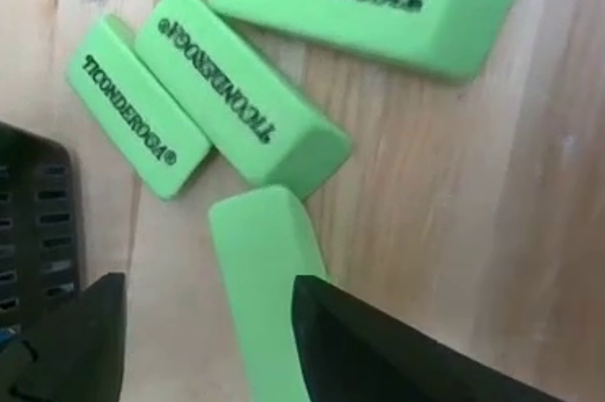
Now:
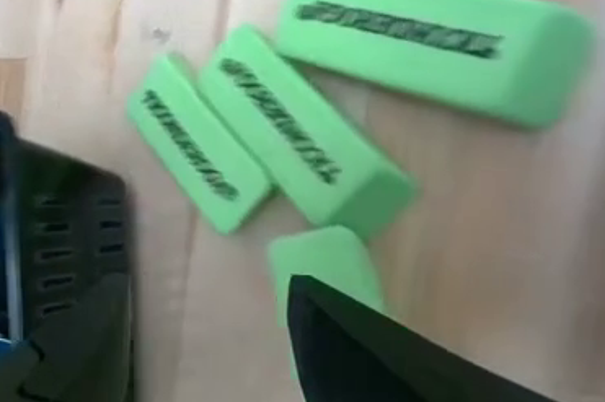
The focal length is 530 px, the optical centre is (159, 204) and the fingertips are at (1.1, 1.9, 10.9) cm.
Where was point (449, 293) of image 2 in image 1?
[384, 250]
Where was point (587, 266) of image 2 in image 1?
[512, 215]
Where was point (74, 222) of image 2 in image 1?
[13, 191]
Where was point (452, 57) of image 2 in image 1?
[381, 11]
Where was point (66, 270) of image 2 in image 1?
[5, 241]
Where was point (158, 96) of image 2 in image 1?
[98, 61]
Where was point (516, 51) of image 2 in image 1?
[441, 2]
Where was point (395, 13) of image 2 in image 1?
out of view
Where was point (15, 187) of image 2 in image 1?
out of view
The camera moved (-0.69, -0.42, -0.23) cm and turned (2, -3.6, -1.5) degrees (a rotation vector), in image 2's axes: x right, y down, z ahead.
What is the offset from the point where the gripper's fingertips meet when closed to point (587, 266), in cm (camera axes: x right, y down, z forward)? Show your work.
Match in image 1: (512, 215)
Lens distortion: small, but the shift is too small to rely on once the turn is undone
Depth: about 9.6 cm
Right of the camera = (x - centre x) * depth / focal length = (587 - 159) * 9.6 / 530 = 7.8 cm
Down from the camera = (y - centre y) * depth / focal length = (266 - 204) * 9.6 / 530 = 1.1 cm
Offset = (right, down, depth) - fingertips = (7.8, 1.1, 9.6) - (1.1, 1.9, 10.9) = (6.7, -0.8, -1.3) cm
Is that point where the fingertips would close? no
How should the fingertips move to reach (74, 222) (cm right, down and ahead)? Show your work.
Match in image 1: (13, 191)
Lens distortion: small
Without the rotation = (13, 191) rotated by (-2, 3.6, 1.5) degrees = (48, 206)
Disparity in x = 48 - 74 = -26 px
Pixels from centre = 48 - 159 = -111 px
Depth = (focal length * move right - pixels from centre * move ahead) / disparity = (530 * (-0.69) - (-111) * (-0.23)) / (-26) = (-365.7 - 25.53) / (-26) = -391.23 / (-26) = 15.0 cm
Right of the camera = (x - centre x) * depth / focal length = (74 - 159) * 15.0 / 530 = -2.4 cm
Down from the camera = (y - centre y) * depth / focal length = (222 - 204) * 15.0 / 530 = 0.5 cm
Offset = (right, down, depth) - fingertips = (-2.4, 0.5, 15.0) - (1.1, 1.9, 10.9) = (-3.5, -1.4, 4.1) cm
Is that point where the fingertips would close? no
